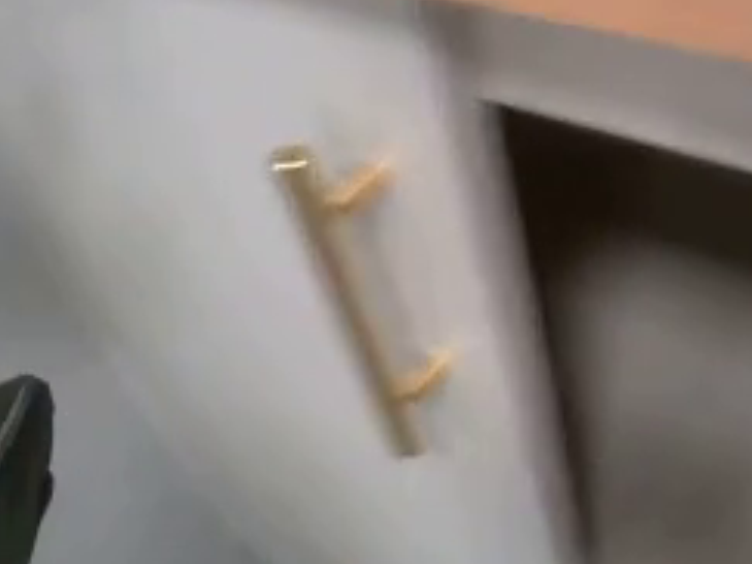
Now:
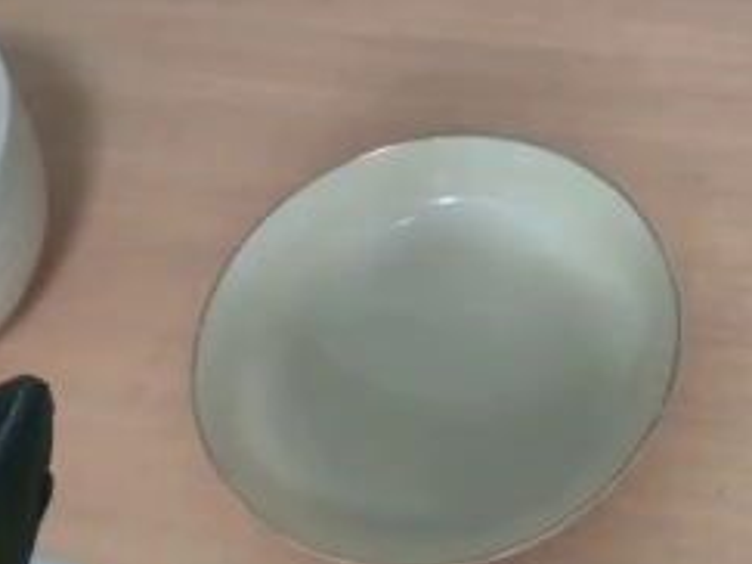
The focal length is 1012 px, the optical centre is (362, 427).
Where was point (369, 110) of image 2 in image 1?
out of view
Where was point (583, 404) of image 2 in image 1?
out of view
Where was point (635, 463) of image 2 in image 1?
out of view
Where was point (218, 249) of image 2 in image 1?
out of view
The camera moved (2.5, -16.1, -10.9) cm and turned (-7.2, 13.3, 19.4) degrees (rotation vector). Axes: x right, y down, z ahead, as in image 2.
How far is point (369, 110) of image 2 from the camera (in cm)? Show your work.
Same point in image 1: out of view, so can't triangulate
Estimated depth ≈ 35.6 cm
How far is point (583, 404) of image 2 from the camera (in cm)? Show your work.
Same point in image 1: out of view, so can't triangulate
Estimated depth ≈ 28.3 cm
